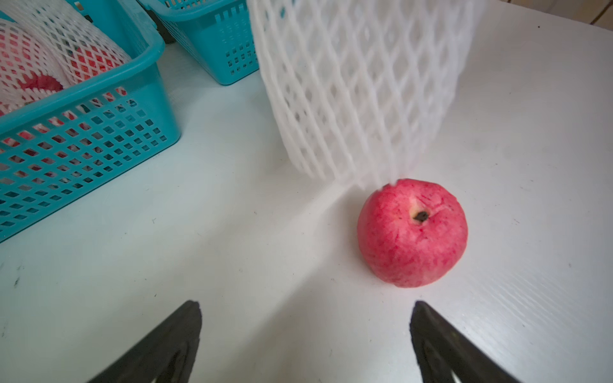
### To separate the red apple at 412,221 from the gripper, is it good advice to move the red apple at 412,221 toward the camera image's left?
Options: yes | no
no

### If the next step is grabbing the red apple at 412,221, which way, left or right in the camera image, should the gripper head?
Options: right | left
right

